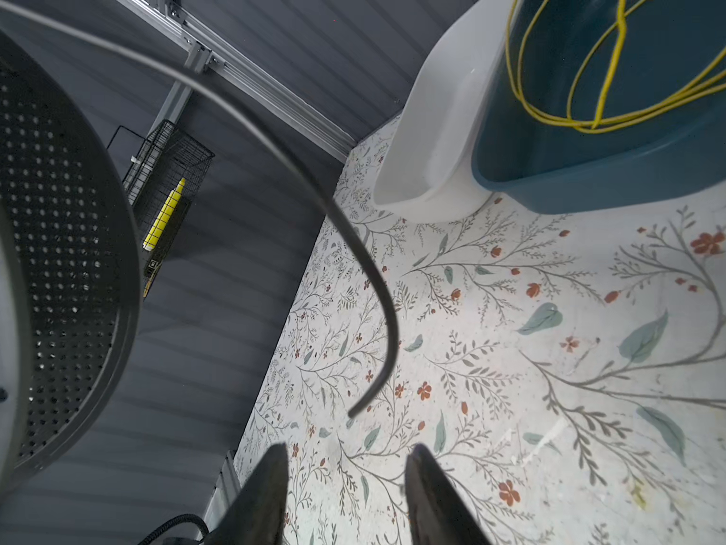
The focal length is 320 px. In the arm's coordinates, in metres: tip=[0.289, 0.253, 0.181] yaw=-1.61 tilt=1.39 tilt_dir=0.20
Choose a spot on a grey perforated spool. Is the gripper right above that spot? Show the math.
Grey perforated spool: pixel (45, 159)
Going straight down, the gripper lands at: (608, 534)
Error right in the picture ≈ -0.025 m
Error up in the picture ≈ 0.080 m
Picture right, in the arm's axes = (cos(yaw), sin(yaw)) = (cos(-1.61), sin(-1.61)) = (-0.039, -0.999)
Picture up, in the arm's axes = (-sin(yaw), cos(yaw)) = (0.999, -0.039)
Move = error right × picture right + error up × picture up = -0.025 × (-0.039, -0.999) + 0.080 × (0.999, -0.039) = (0.081, 0.022) m
New position = tip + move = (0.289, 0.253) + (0.081, 0.022) = (0.370, 0.275) m
Distance to move = √(0.081² + 0.022²) = 0.084 m
Lined up (within 0.02 m)? 0.084 ≥ 0.02, so no
